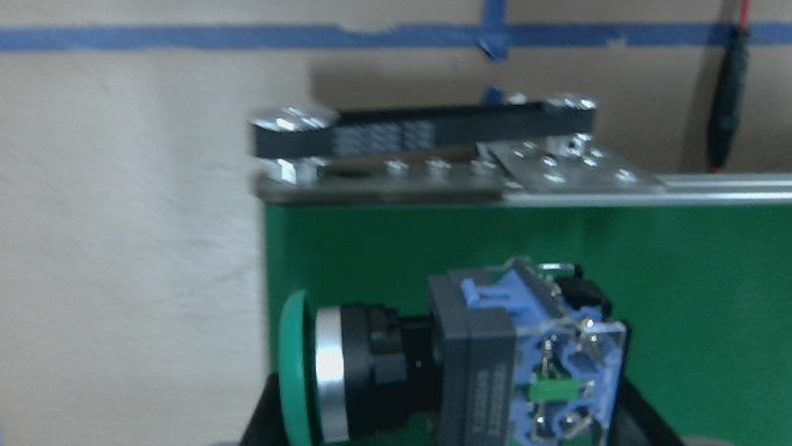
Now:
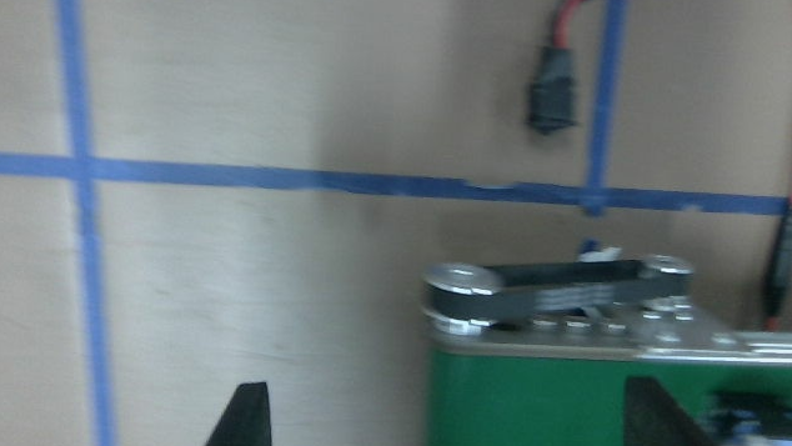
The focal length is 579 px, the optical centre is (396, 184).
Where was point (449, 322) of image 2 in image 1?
[281, 171]
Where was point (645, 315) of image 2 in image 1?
[545, 161]
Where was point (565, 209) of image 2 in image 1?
[460, 53]
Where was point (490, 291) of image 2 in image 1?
[317, 126]
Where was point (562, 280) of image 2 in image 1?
[426, 117]
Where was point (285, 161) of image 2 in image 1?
[122, 16]
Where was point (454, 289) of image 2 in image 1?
[276, 126]
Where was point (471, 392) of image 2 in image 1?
[316, 251]
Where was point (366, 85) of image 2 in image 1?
out of view
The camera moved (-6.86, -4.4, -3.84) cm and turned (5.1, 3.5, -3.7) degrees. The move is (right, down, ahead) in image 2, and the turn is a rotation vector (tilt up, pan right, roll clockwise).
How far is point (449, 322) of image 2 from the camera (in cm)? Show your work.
Same point in image 1: (281, 171)
Lens distortion: small
With the camera's turn undone = (281, 171) rotated by (-5.1, -3.5, 3.7) degrees = (243, 214)
Shift in x = 243 − 449 = -206 px
Pixels from centre = 243 − 396 = -153 px
Depth = (focal length × move right − pixels from centre × move ahead) / shift = (579 × (-6.86) − (-153) × (-3.84)) / (-206) = (-3971.94 − 587.52) / (-206) = -4559.46 / (-206) = 22.1 cm
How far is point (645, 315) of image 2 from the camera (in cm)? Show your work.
Same point in image 1: (545, 161)
Lens distortion: small
With the camera's turn undone = (545, 161) rotated by (-5.1, -3.5, 3.7) degrees = (507, 221)
Shift in x = 507 − 645 = -138 px
Pixels from centre = 507 − 396 = 111 px
Depth = (focal length × move right − pixels from centre × move ahead) / shift = (579 × (-6.86) − 111 × (-3.84)) / (-138) = (-3971.94 − (-426.24)) / (-138) = -3545.7 / (-138) = 25.7 cm
